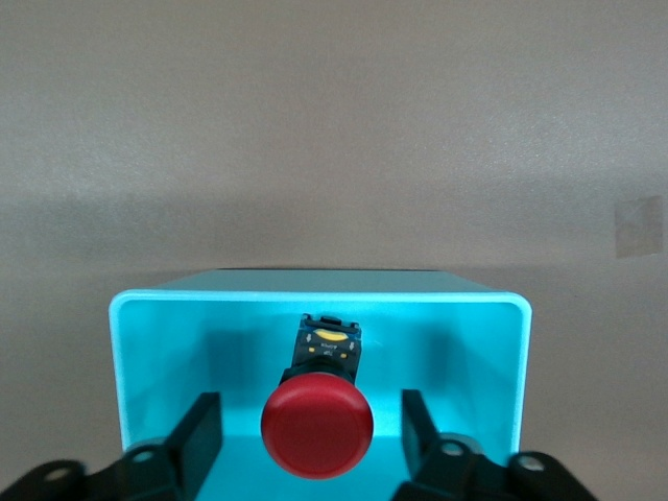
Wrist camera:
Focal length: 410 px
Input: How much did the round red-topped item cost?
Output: Can't tell from the photo.
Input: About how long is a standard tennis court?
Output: A standard tennis court is about 23.8 metres (78 feet) long.
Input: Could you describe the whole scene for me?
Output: A bright blue, open bin rests against a plain greyish-beige surface, with a round red push button on a black base in front of its opening. Two black gripper fingers reach in from the bottom corners. A small patch that looks like tape is stuck to the surface on the right.
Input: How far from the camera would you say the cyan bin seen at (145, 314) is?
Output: From the lens, the cyan bin seen at (145, 314) is about 150mm away.
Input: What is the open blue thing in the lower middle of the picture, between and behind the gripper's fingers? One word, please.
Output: Bin
